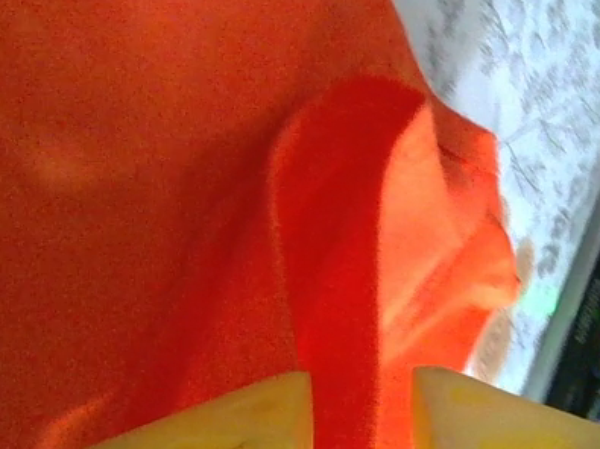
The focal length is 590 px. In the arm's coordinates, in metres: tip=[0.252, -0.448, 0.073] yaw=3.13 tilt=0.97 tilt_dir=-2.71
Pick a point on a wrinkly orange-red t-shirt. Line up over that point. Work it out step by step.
Wrinkly orange-red t-shirt: at (166, 178)
Going straight down, the gripper lands at: (180, 337)
Error right in the picture ≈ -0.003 m
Error up in the picture ≈ 0.034 m
Picture right, in the arm's axes = (cos(yaw), sin(yaw)) = (cos(3.13), sin(3.13)) = (-1.000, 0.012)
Picture up, in the arm's axes = (-sin(yaw), cos(yaw)) = (-0.012, -1.000)
Move = error right · picture right + error up · picture up = -0.003 · (-1.000, 0.012) + 0.034 · (-0.012, -1.000) = (0.003, -0.034) m
Target = tip + move = (0.252, -0.448) + (0.003, -0.034) = (0.255, -0.482) m
Distance to move = √(0.003² + (-0.034)²) = 0.034 m
Already lined up (within 0.02 m)? 0.034 ≥ 0.02, so no
